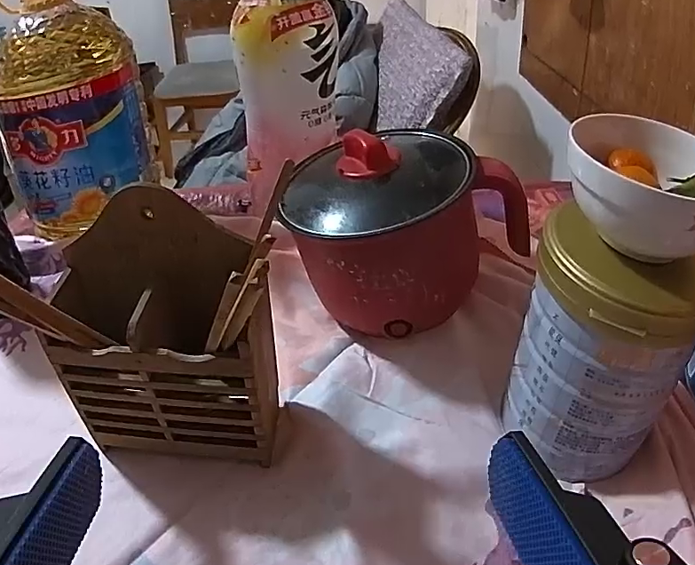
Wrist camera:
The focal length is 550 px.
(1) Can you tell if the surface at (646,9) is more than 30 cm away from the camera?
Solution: Yep.
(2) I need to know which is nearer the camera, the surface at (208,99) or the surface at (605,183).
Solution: surface at (605,183)
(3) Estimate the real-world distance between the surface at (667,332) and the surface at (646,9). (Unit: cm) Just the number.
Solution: 59.1
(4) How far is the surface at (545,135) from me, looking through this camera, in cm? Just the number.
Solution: 106.9
